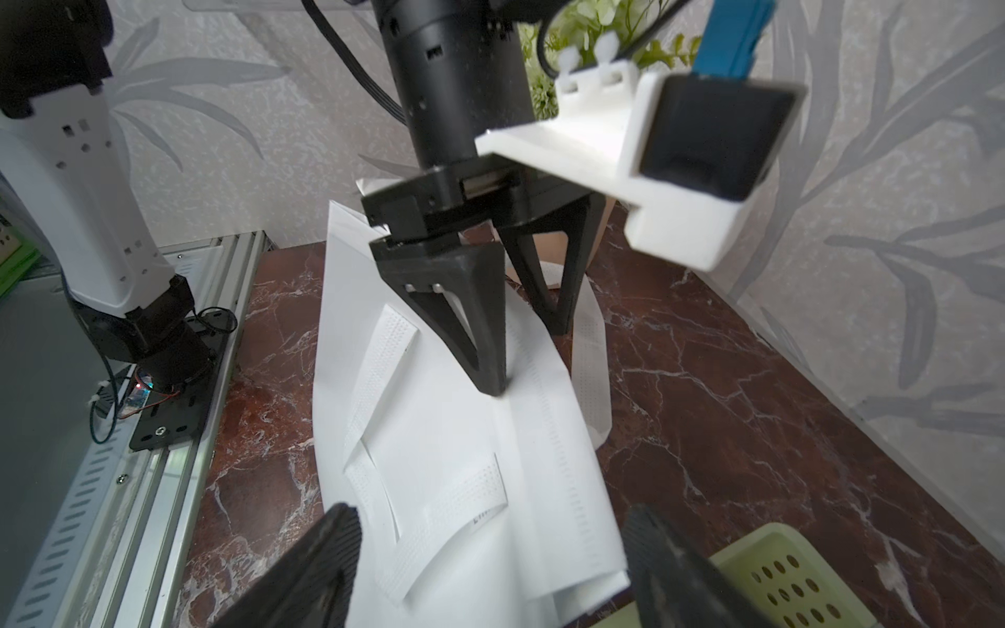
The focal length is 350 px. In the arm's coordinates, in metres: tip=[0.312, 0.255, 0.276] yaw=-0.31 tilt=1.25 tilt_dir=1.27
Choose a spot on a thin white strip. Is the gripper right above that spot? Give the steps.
Thin white strip: at (472, 500)
Going straight down, the gripper lands at: (497, 581)
Error right in the image: about -0.012 m
Error up in the image: about 0.030 m
Image right, in the arm's axes = (cos(yaw), sin(yaw)) = (cos(-0.31), sin(-0.31)) = (0.952, -0.305)
Image up, in the arm's axes = (-sin(yaw), cos(yaw)) = (0.305, 0.952)
Move = error right * image right + error up * image up = -0.012 * (0.952, -0.305) + 0.030 * (0.305, 0.952) = (-0.002, 0.032) m
Target = tip + move = (0.312, 0.255) + (-0.002, 0.032) = (0.310, 0.287) m
Distance to move = sqrt((-0.002)^2 + 0.032^2) = 0.032 m
Lined up (within 0.02 m)? 0.032 >= 0.02, so no
